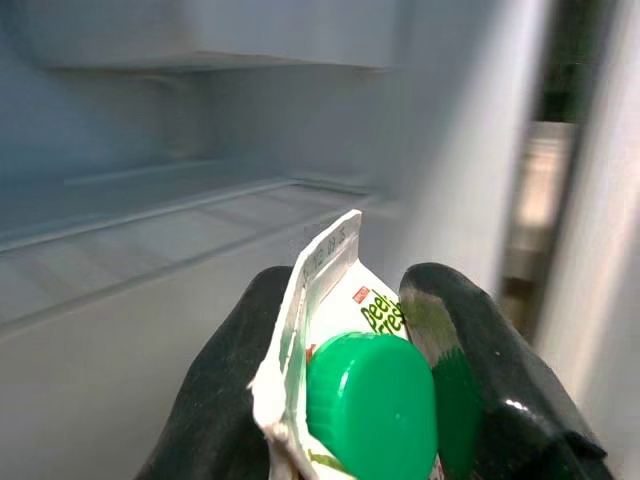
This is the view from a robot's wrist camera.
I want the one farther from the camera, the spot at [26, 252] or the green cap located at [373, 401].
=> the spot at [26, 252]
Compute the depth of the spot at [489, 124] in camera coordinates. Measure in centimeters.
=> approximately 29.4 cm
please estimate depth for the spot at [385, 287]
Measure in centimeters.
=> approximately 10.4 cm
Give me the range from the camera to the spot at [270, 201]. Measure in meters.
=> approximately 0.337 m
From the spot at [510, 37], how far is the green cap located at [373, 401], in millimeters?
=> approximately 286 mm
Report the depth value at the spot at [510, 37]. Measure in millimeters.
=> approximately 271 mm
